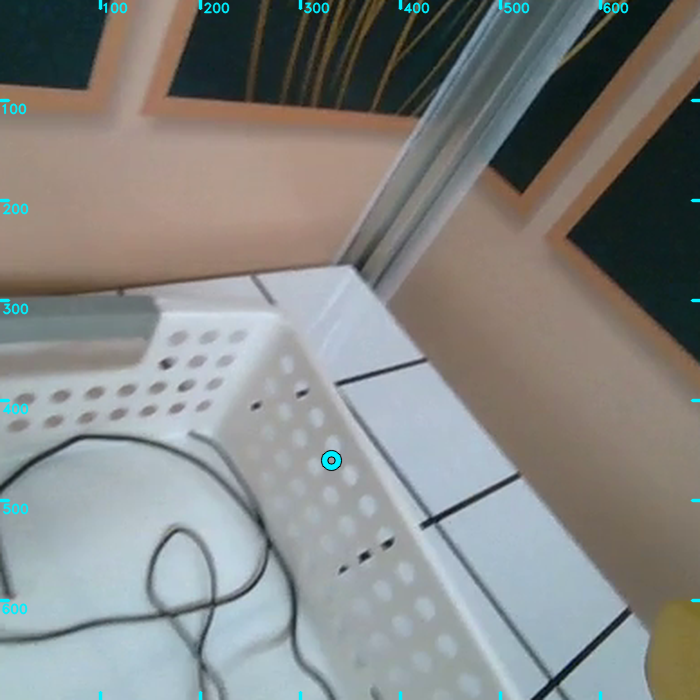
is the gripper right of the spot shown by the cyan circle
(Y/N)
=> N
